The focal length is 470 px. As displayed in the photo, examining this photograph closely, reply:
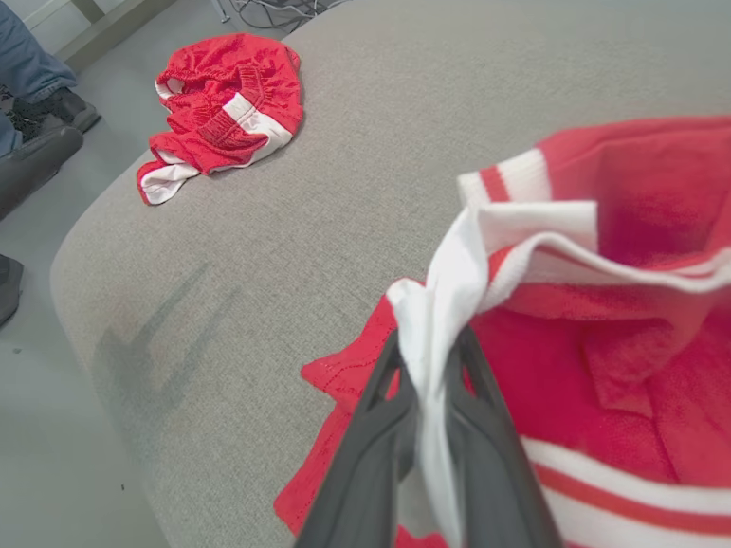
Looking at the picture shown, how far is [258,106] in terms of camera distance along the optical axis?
400mm

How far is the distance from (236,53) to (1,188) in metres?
0.37

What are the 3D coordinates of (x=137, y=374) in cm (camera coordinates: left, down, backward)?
(15.3, 6.8, -34.2)

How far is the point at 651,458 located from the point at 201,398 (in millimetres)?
245

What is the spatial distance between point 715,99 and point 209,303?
0.35 metres

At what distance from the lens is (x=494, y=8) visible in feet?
1.41

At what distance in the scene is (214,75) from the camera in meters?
0.48

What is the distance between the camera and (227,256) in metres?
0.36

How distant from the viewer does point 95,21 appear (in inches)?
75.87

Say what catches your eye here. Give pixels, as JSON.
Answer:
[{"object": "cloth", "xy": [672, 317]}]

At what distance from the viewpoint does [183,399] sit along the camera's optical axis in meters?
0.31

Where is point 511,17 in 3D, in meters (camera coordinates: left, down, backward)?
(-0.133, -0.234, -0.408)

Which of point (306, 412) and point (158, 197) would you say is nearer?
point (306, 412)

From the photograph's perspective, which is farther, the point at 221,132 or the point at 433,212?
the point at 221,132

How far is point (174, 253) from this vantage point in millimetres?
392

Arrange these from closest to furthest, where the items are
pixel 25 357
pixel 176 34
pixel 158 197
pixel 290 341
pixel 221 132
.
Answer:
pixel 290 341
pixel 221 132
pixel 158 197
pixel 25 357
pixel 176 34

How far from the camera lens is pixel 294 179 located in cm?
36.9

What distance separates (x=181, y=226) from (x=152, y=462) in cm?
19.1
